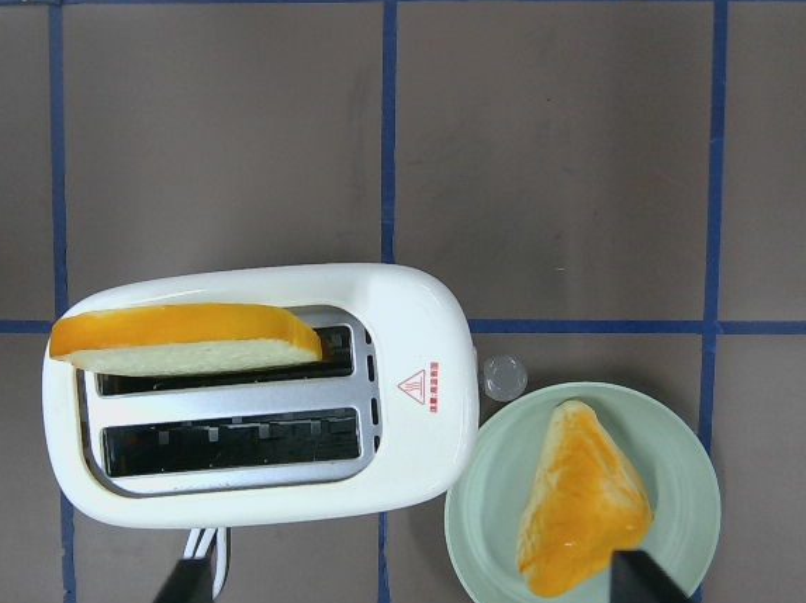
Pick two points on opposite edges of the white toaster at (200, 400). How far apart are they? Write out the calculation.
Real size: about 21.9 cm
Opposite edges: (44, 414), (476, 378)
Apparent size = sqrt((476 - 44)^2 + (414 - 378)^2) = 433 px
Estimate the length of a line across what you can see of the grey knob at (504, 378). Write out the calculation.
Real size: about 2.4 cm
Opposite edges: (504, 356), (504, 402)
Apparent size = 402 - 356 = 46 px
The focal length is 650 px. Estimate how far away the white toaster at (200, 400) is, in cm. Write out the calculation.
Depth = focal length * real size / apparent size = 650 * 21.9 / 433 = 32.9 cm
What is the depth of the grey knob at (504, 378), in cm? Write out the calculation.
Depth = focal length * real size / apparent size = 650 * 2.4 / 46 = 33.9 cm
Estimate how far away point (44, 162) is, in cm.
48.1
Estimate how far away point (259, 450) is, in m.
0.352
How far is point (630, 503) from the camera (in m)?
0.447
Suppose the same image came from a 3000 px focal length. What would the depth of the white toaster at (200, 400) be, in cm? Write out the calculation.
Depth = focal length * real size / apparent size = 3000 * 21.9 / 433 = 151.7 cm
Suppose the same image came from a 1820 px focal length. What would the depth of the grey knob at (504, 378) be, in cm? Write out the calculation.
Depth = focal length * real size / apparent size = 1820 * 2.4 / 46 = 95.0 cm
